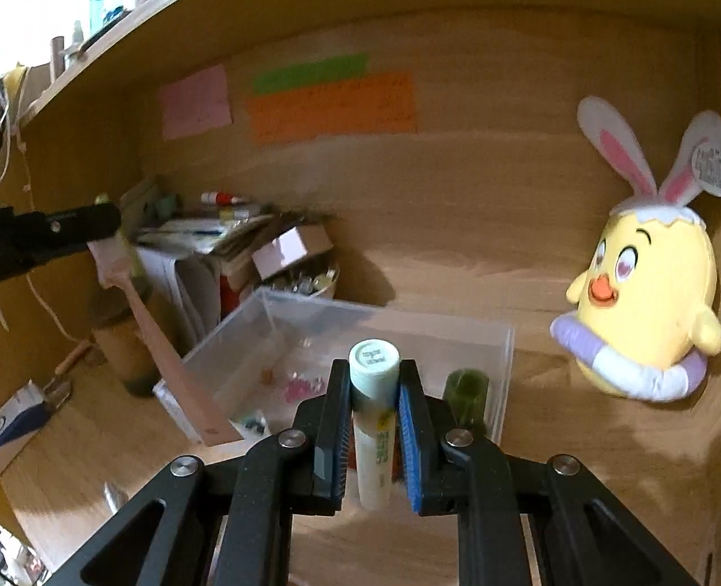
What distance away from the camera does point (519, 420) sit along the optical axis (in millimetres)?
272

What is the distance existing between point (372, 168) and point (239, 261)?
190 mm

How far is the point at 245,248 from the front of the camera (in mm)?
408

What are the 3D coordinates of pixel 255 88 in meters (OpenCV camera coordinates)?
(-0.132, -0.253, 0.368)

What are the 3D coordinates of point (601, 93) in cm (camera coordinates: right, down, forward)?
(23.6, -19.5, 23.9)

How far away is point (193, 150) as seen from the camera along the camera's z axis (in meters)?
0.45

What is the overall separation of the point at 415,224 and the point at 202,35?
1.058ft

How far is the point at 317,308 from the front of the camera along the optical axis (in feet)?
1.12

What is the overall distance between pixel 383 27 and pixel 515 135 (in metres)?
0.18

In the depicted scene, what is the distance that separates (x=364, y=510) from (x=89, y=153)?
0.60 m

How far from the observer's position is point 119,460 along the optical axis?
0.27 m

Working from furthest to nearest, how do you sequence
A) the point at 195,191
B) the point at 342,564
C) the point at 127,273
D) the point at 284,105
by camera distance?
the point at 195,191 > the point at 284,105 > the point at 342,564 > the point at 127,273

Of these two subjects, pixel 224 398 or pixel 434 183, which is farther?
pixel 434 183

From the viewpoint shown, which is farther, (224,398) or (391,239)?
(391,239)

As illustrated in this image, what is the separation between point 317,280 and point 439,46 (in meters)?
0.29

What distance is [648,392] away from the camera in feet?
0.61

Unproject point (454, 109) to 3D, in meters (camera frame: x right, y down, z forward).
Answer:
(0.095, -0.187, 0.312)

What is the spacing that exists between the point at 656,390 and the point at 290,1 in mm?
421

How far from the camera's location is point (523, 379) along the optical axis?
312mm

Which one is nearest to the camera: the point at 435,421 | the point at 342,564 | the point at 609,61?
the point at 435,421

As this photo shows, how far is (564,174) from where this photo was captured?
0.994 feet

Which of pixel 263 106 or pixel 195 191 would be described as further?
pixel 195 191

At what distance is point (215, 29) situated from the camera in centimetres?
24.5
